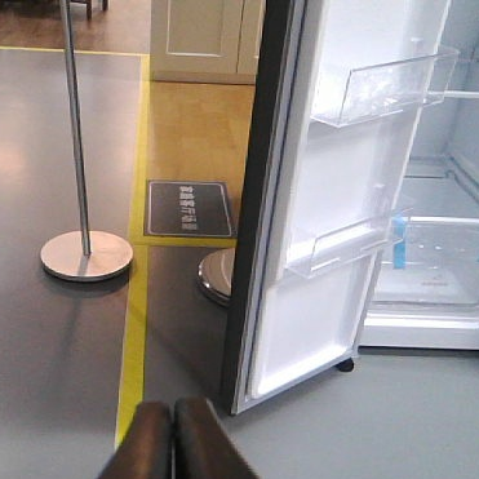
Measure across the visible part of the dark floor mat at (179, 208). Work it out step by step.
Physical size ≈ 29.3 cm
Opposite edges: (147, 207), (230, 211)
Size in pixels = √((230 - 147)² + (211 - 207)²) = 83 px
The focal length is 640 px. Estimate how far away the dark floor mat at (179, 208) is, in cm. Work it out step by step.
Depth = focal length × physical size / size in pixels = 640 × 29.3 / 83 = 225.9 cm
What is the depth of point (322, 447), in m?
1.31
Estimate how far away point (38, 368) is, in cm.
148.6
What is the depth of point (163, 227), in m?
2.10
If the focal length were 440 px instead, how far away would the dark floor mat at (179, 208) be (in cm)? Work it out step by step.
Depth = focal length × physical size / size in pixels = 440 × 29.3 / 83 = 155.3 cm
